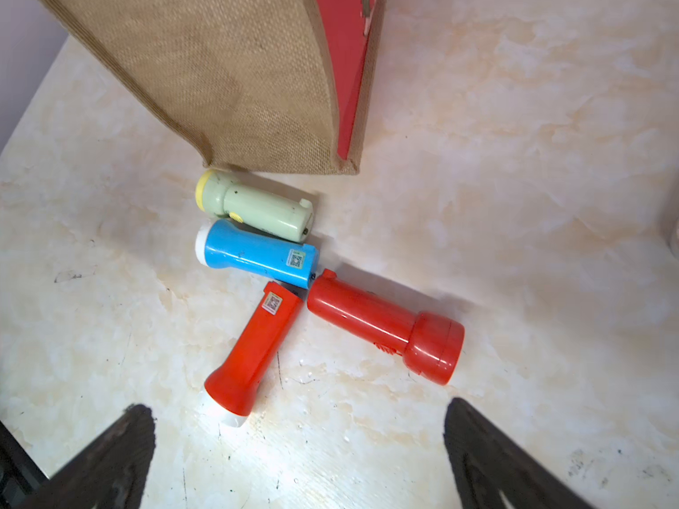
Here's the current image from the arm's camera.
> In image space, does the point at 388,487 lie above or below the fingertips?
below
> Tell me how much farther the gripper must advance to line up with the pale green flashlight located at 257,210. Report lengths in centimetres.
roughly 21.7 centimetres
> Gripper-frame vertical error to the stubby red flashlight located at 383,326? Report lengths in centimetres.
down by 6.8 centimetres
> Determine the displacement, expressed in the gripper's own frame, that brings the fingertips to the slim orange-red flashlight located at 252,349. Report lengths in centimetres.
left by 4.3 centimetres, then down by 10.3 centimetres, then forward by 13.7 centimetres
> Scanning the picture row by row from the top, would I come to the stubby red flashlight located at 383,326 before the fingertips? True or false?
true
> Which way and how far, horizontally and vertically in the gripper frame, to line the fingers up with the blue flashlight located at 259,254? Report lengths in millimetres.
left by 40 millimetres, then down by 42 millimetres
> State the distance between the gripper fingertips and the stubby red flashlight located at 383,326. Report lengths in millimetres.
roughly 155 millimetres
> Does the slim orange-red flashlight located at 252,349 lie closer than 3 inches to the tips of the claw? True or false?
false
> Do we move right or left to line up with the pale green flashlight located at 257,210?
left
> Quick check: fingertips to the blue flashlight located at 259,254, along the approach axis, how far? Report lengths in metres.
roughly 0.190 metres
